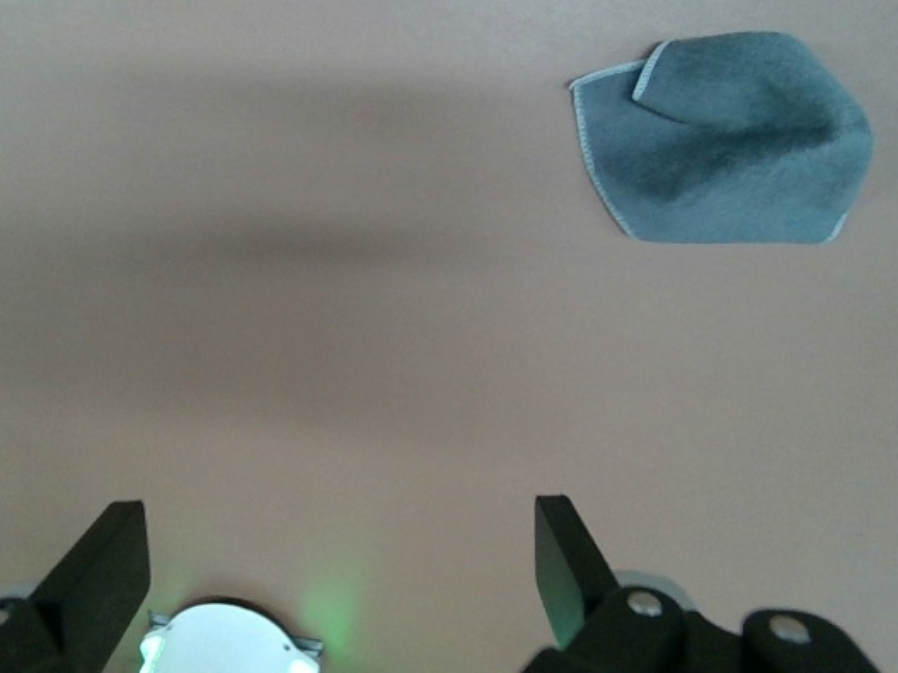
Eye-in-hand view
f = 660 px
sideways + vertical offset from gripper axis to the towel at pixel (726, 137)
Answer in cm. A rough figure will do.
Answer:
24 centimetres right and 11 centimetres up.
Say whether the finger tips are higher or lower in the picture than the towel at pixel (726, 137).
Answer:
Lower.
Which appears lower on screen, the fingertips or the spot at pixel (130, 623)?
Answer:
The spot at pixel (130, 623).
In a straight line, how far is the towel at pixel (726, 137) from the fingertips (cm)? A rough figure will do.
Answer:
39 centimetres.
